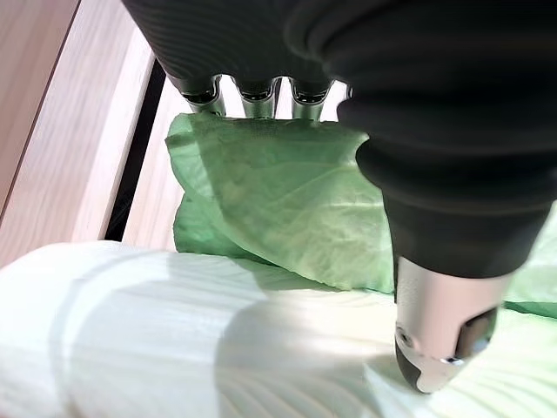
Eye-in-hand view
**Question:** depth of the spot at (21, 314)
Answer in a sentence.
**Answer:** Seen from the camera, the spot at (21, 314) lies at a depth of 112 mm.

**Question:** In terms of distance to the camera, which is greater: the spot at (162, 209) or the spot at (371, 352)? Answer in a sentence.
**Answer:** Comparing how far the spot at (162, 209) and the spot at (371, 352) are from the camera, the farther is the spot at (162, 209).

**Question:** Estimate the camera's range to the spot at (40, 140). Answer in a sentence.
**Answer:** Measured from the camera, the spot at (40, 140) is 167 mm away.

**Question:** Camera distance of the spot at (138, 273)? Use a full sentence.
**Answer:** The distance between the camera and the spot at (138, 273) comes out to 130 mm.

